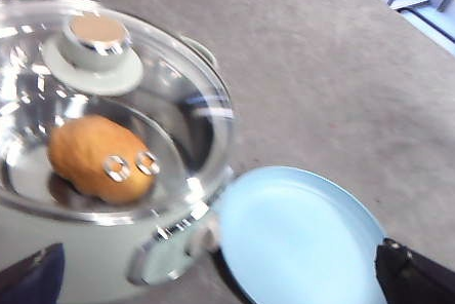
**Question:** Width of the potato please.
[1] 6 cm
[2] 10 cm
[3] 15 cm
[4] 4 cm
**Answer:** 1

**Question:** What does the potato measure lengthwise?
[1] 10 cm
[2] 3 cm
[3] 6 cm
[4] 2 cm
**Answer:** 1

**Question:** What's farther from the viewpoint: the table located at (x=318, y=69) or the potato?
[1] the potato
[2] the table
**Answer:** 2

